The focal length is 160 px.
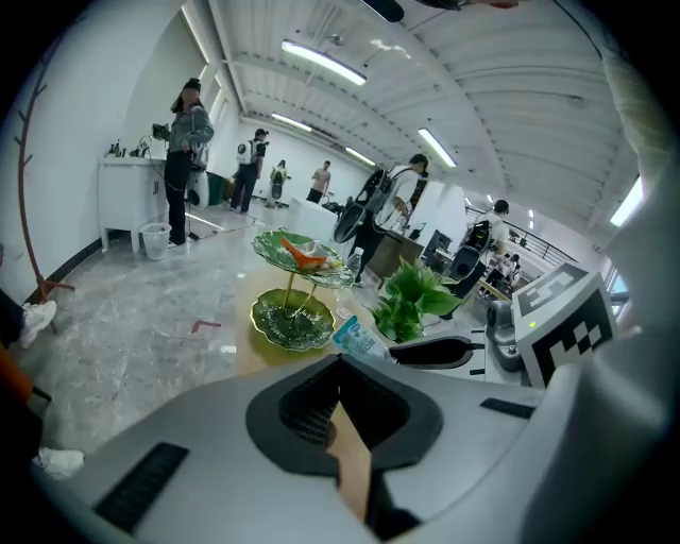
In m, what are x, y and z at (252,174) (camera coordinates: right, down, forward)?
(-1.650, -1.912, 2.604)

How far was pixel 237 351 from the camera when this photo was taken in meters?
0.320

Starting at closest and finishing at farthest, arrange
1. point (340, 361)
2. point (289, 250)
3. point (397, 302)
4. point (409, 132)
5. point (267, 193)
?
point (340, 361), point (289, 250), point (397, 302), point (409, 132), point (267, 193)

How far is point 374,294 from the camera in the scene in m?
1.967

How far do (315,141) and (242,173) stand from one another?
3136mm

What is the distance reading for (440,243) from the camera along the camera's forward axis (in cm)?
430.8

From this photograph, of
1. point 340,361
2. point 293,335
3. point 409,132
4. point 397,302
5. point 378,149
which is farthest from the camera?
point 378,149

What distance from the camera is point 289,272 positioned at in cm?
72.3

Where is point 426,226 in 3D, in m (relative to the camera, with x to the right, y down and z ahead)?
(2.452, -1.305, 4.050)

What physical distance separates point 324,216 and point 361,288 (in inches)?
66.87

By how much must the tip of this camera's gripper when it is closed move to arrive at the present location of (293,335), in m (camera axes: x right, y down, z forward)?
(-0.130, 0.117, 0.312)

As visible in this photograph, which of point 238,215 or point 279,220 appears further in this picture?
point 279,220

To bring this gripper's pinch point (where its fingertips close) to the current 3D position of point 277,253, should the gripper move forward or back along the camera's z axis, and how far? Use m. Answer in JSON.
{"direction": "forward", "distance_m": 0.147}

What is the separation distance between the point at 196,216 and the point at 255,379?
3004 mm

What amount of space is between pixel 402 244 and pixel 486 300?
3.626 m

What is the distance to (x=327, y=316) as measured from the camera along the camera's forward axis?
51.2 cm

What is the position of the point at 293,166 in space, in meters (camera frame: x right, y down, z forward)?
(-1.434, -3.492, 4.561)

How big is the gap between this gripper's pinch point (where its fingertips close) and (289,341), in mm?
323

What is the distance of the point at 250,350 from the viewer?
0.338 meters

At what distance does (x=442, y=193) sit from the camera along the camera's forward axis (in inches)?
145.96

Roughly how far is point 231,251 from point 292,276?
1621mm

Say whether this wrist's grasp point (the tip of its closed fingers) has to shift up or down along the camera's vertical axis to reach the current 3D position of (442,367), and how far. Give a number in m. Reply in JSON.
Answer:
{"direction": "down", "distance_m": 0.021}

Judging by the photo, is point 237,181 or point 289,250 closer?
point 289,250

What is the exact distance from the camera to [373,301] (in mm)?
1810

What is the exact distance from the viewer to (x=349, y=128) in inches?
135.73

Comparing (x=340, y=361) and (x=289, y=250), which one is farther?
(x=289, y=250)

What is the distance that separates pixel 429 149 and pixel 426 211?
1.725 metres
